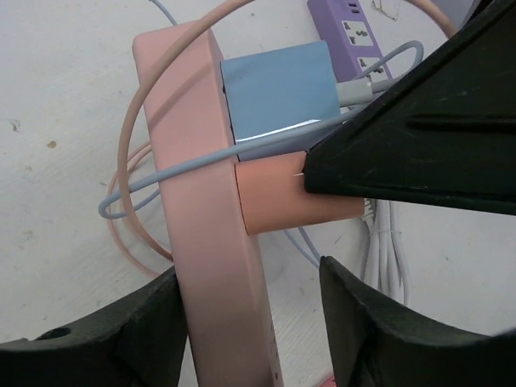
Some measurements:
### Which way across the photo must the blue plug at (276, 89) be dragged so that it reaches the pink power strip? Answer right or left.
Left

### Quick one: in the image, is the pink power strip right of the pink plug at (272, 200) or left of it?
Left

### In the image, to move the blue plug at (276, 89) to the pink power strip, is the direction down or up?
Down

